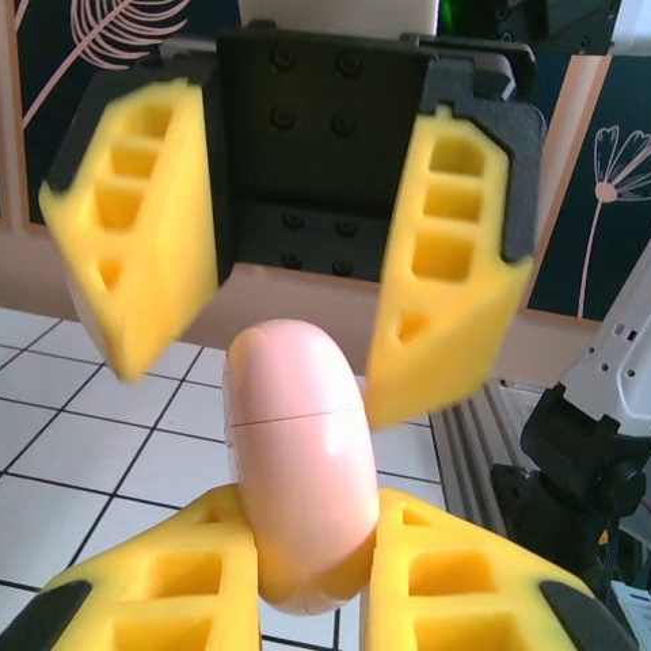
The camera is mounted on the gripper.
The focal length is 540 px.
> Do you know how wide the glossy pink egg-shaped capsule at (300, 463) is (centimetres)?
2.0 cm
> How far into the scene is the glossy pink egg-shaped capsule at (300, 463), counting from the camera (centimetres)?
7.2 cm
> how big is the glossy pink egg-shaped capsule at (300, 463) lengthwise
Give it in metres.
0.042 m
